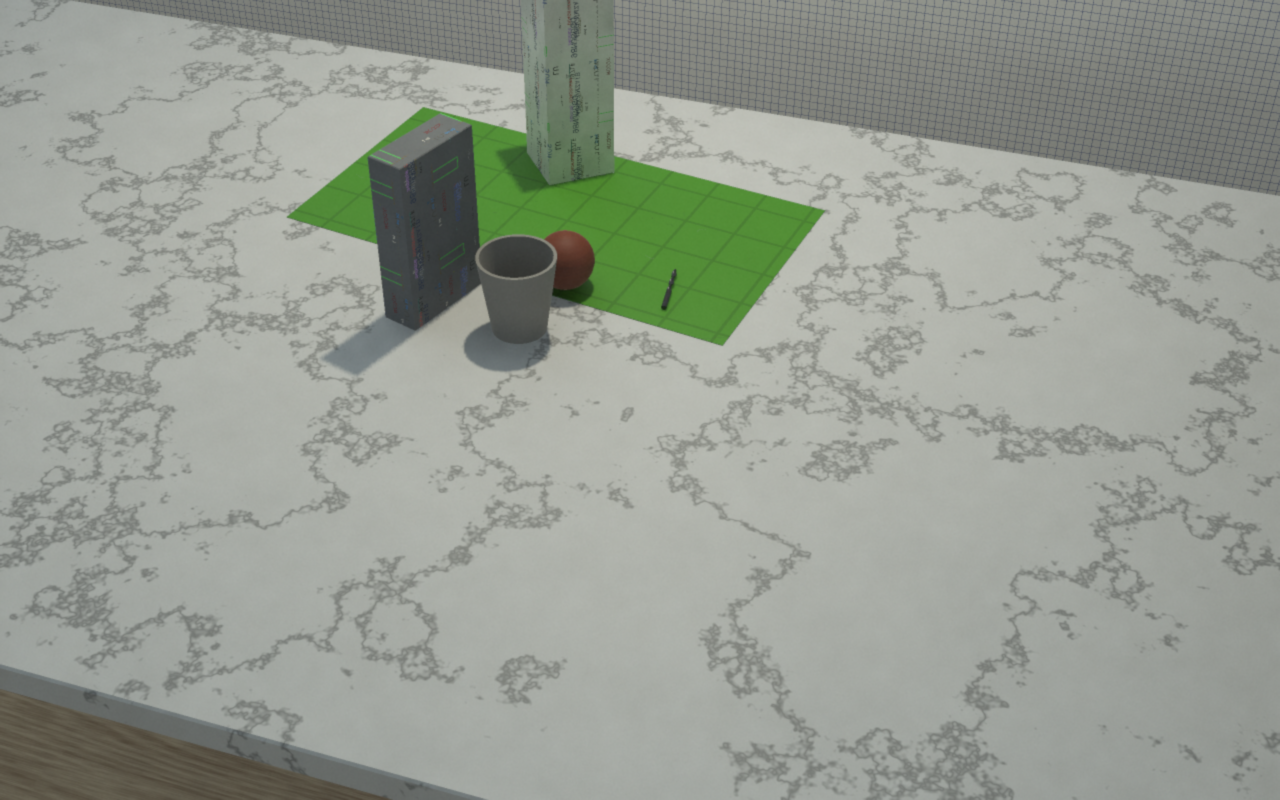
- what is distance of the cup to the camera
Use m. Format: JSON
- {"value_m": 1.45}
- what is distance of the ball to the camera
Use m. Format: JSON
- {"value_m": 1.52}
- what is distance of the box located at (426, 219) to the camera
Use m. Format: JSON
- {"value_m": 1.45}
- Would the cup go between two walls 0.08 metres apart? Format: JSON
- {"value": true}
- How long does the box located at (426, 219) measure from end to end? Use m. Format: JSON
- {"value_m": 0.18}
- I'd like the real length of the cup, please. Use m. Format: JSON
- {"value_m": 0.10}
